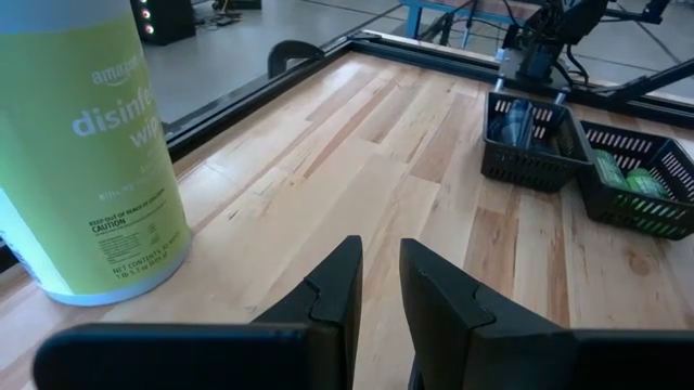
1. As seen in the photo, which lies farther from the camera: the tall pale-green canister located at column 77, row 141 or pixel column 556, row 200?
Of the tall pale-green canister located at column 77, row 141 and pixel column 556, row 200, the one sitting further away is pixel column 556, row 200.
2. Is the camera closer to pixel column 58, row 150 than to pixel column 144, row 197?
yes
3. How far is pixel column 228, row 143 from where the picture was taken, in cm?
Pixel column 228, row 143 lies at roughly 43.0 cm from the camera.
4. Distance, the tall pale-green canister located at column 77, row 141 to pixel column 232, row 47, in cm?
Measured in 3D, the distance from the tall pale-green canister located at column 77, row 141 to pixel column 232, row 47 is 355.0 cm.
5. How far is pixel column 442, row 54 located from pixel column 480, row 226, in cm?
The direct distance between pixel column 442, row 54 and pixel column 480, row 226 works out to 51.5 cm.
